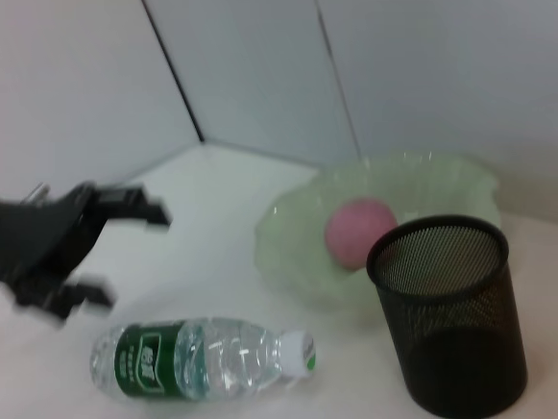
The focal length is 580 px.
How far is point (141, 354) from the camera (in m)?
0.445
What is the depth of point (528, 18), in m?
0.427
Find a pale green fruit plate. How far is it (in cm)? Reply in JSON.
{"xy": [289, 236], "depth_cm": 57.3}
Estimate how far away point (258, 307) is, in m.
0.542
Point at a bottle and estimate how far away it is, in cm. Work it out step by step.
Position in the image: (199, 357)
Opposite edges: (90, 367), (315, 351)
Size in the image = √((315 − 90)² + (367 − 351)²) = 226 px
True size ≈ 18.3 cm
Depth = focal length × true size / size in the image = 580 × 18.3 / 226 = 47.0 cm
